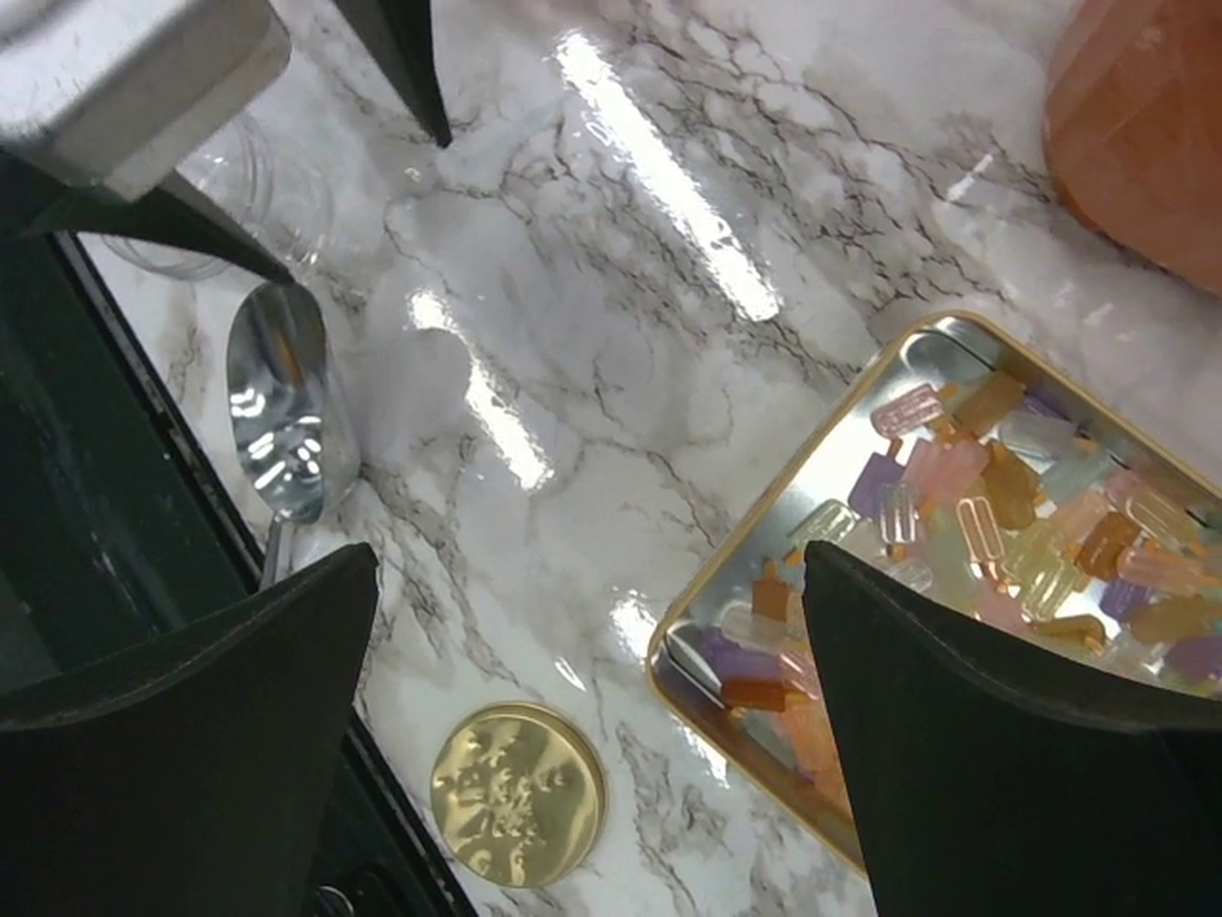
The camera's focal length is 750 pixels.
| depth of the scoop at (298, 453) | 33.2 centimeters |
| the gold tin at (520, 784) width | 8.2 centimeters |
